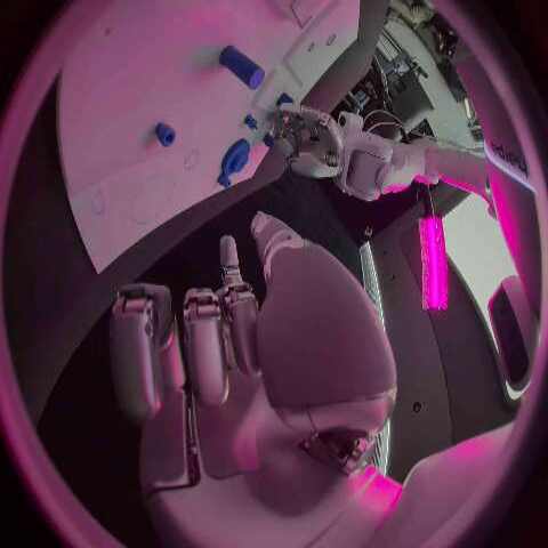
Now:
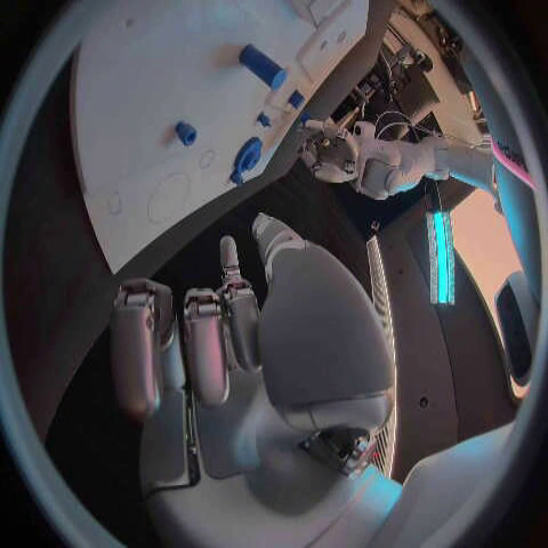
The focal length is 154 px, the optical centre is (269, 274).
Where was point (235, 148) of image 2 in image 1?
[222, 150]
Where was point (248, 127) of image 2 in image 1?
[234, 129]
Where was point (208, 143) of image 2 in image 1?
[192, 144]
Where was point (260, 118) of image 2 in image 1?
[248, 120]
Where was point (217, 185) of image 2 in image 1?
[204, 187]
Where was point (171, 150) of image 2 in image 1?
[154, 150]
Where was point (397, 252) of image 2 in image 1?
[390, 258]
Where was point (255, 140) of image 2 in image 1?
[242, 143]
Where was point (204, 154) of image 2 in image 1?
[189, 155]
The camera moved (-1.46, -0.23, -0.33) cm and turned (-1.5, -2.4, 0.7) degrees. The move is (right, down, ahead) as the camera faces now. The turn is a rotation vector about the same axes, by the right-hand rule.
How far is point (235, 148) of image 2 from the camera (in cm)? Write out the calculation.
Same point in image 1: (222, 150)
Lens distortion: too large to triangulate
Depth ~ 20.5 cm
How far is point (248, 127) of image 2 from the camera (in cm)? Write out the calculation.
Same point in image 1: (234, 129)
Lens distortion: too large to triangulate
Depth ~ 18.4 cm
